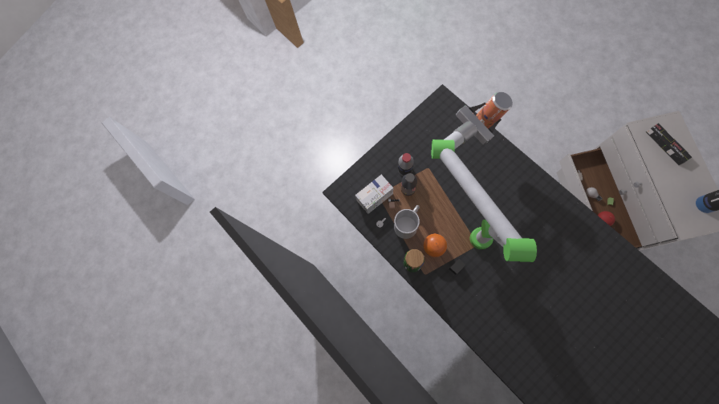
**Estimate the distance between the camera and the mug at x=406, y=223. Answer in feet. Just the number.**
5

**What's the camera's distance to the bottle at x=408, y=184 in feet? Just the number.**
4

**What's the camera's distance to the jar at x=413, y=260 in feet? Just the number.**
4

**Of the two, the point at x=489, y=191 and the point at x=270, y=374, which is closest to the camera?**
point at x=489, y=191

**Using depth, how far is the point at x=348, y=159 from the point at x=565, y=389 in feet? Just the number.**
5

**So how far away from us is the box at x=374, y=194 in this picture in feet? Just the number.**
4

